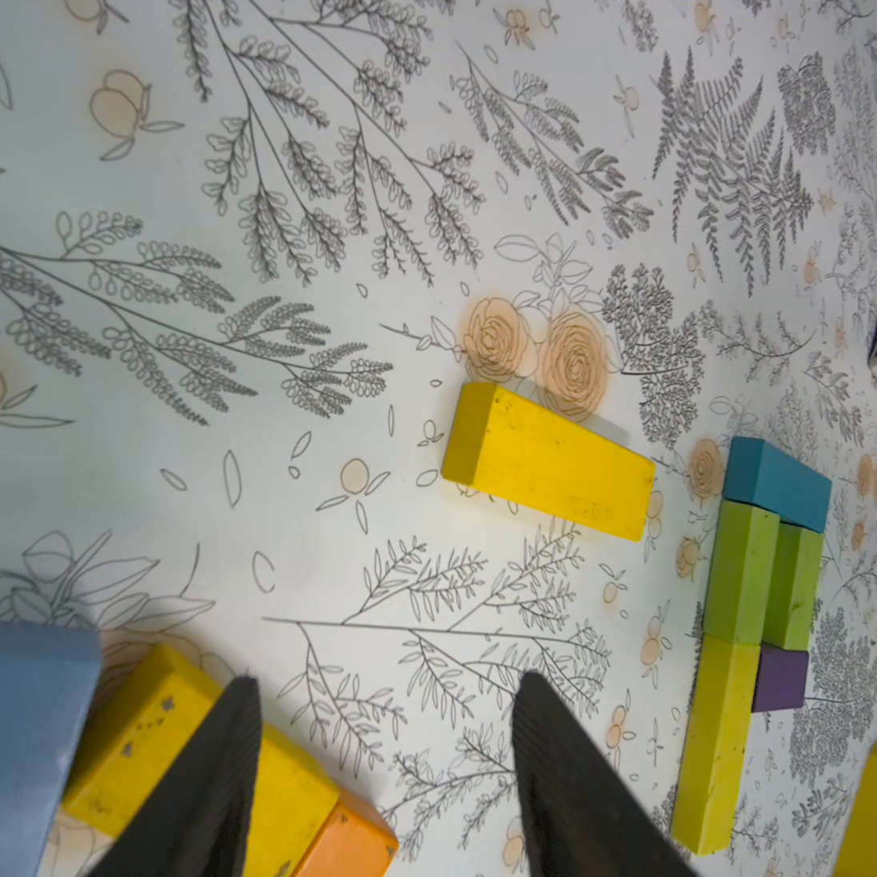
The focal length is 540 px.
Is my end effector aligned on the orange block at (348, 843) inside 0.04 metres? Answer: no
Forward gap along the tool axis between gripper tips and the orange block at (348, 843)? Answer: approx. 0.013 metres
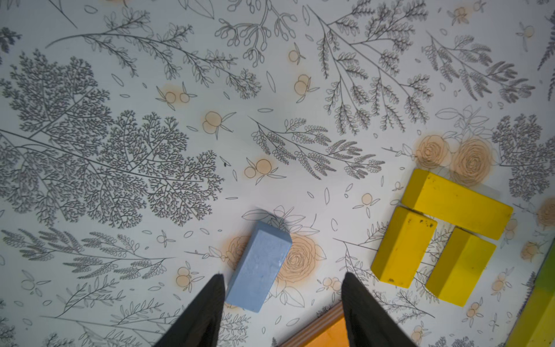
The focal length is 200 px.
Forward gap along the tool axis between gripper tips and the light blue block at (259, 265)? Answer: approx. 0.038 metres
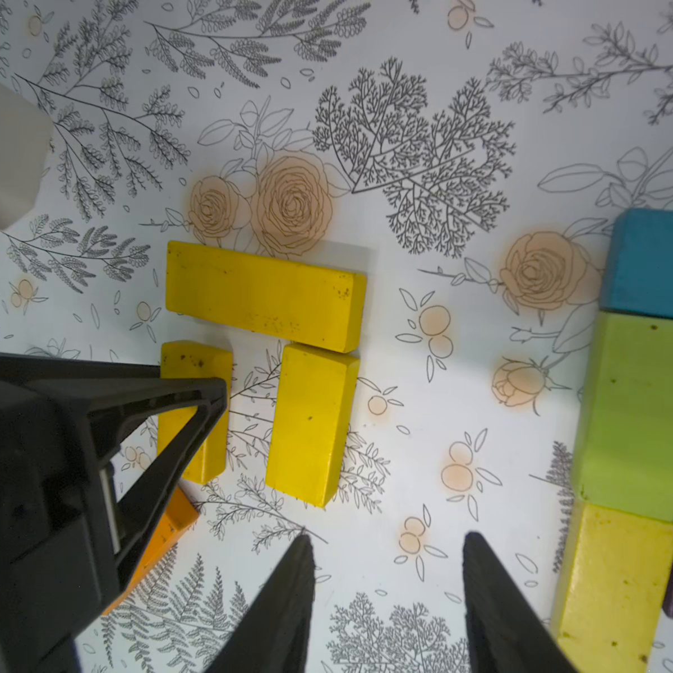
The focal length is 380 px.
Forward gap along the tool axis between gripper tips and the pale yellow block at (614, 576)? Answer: approx. 0.019 metres
